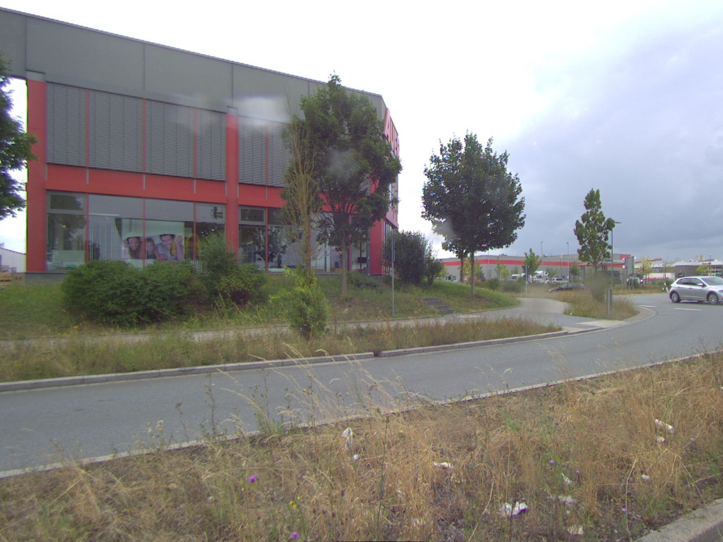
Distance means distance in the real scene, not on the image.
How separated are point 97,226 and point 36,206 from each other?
3.86 m

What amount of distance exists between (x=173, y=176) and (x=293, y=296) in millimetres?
14859

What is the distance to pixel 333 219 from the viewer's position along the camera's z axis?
63.4 feet

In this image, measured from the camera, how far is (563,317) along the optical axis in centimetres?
1582

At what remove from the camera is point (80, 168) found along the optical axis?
2060cm

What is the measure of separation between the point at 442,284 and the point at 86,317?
16891mm

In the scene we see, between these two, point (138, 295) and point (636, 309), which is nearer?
point (138, 295)

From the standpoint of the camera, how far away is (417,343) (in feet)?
34.3

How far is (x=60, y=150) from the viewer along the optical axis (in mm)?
20167

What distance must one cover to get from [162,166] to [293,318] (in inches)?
598

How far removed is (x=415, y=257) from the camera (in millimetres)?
24612

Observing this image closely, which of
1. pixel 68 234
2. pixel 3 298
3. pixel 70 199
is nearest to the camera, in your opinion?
pixel 3 298

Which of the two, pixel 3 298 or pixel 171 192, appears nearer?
pixel 3 298

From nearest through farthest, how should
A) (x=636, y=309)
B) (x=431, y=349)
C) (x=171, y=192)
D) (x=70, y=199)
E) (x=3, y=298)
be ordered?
(x=431, y=349)
(x=3, y=298)
(x=636, y=309)
(x=171, y=192)
(x=70, y=199)

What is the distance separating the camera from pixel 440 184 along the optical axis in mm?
23030

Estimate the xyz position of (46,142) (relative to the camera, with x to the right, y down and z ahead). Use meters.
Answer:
(-13.49, -5.31, 19.97)

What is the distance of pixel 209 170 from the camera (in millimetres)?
22859

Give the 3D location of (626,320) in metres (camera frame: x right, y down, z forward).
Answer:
(9.25, 1.66, 15.00)

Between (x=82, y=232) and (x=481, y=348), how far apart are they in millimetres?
18541

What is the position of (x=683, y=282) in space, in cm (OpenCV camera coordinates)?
(1759, 60, 2330)

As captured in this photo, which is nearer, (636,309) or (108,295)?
(108,295)

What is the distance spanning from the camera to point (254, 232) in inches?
1699

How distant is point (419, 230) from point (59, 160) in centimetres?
1730
